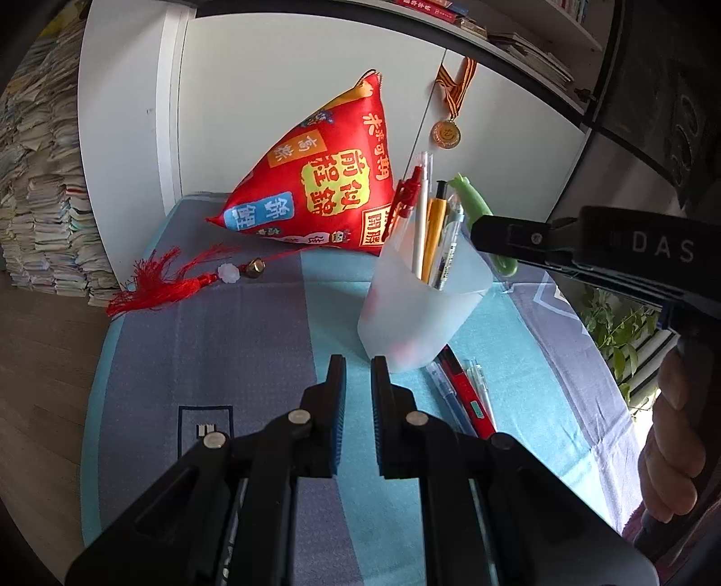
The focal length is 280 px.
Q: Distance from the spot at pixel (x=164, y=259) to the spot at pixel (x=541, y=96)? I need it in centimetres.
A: 84.5 cm.
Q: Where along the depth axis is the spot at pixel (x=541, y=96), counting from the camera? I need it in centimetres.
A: 45.8 cm.
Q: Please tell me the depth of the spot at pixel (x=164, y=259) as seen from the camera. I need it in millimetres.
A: 225 mm.
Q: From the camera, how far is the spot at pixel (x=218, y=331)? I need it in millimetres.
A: 194 mm.
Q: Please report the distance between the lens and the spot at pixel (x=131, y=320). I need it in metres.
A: 0.172 m.
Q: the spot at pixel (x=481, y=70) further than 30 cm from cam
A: Yep.
